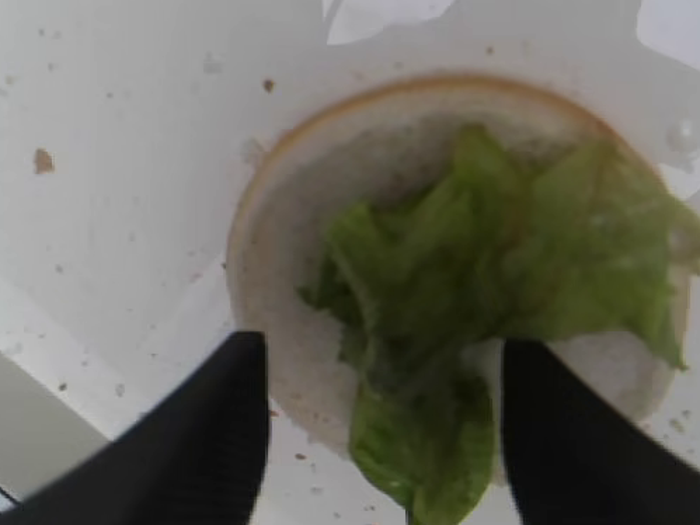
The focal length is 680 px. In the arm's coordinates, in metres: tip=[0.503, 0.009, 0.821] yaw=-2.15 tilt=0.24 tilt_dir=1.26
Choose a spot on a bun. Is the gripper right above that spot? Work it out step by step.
Bun: pixel (286, 246)
Going straight down, the gripper lands at: (385, 387)
Offset right in the picture ≈ -0.027 m
Offset up in the picture ≈ 0.011 m
Picture right, in the arm's axes = (cos(yaw), sin(yaw)) = (cos(-2.15), sin(-2.15)) = (-0.547, -0.837)
Picture up, in the arm's axes = (-sin(yaw), cos(yaw)) = (0.837, -0.547)
Move = offset right × picture right + offset up × picture up = -0.027 × (-0.547, -0.837) + 0.011 × (0.837, -0.547) = (0.024, 0.017) m
New position = tip + move = (0.503, 0.009) + (0.024, 0.017) = (0.527, 0.026) m
Distance to move = √(0.024² + 0.017²) = 0.029 m
Lined up (within 0.02 m)? 0.029 ≥ 0.02, so no
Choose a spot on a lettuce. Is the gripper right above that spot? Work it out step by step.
Lettuce: pixel (497, 291)
Going straight down, the gripper lands at: (385, 387)
Offset right in the picture ≈ 0.017 m
Offset up in the picture ≈ 0.020 m
Picture right, in the arm's axes = (cos(yaw), sin(yaw)) = (cos(-2.15), sin(-2.15)) = (-0.547, -0.837)
Picture up, in the arm's axes = (-sin(yaw), cos(yaw)) = (0.837, -0.547)
Move = offset right × picture right + offset up × picture up = 0.017 × (-0.547, -0.837) + 0.020 × (0.837, -0.547) = (0.007, -0.025) m
New position = tip + move = (0.503, 0.009) + (0.007, -0.025) = (0.510, -0.016) m
Distance to move = √(0.007² + (-0.025)²) = 0.026 m
Lined up (within 0.02 m)? 0.026 ≥ 0.02, so no
